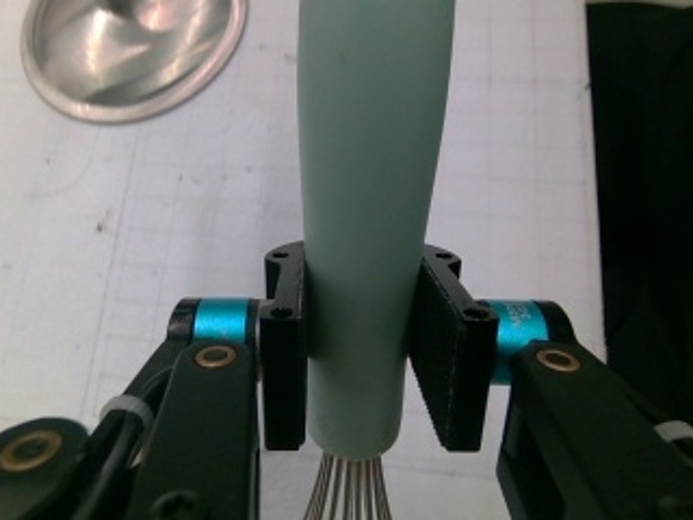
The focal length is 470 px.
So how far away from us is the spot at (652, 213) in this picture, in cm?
35.7 centimetres

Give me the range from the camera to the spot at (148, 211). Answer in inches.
9.9 inches

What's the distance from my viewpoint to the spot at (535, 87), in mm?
262 millimetres

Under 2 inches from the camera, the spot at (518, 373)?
no

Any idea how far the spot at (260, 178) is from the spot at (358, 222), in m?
0.183 metres

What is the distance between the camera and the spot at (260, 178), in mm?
254 millimetres

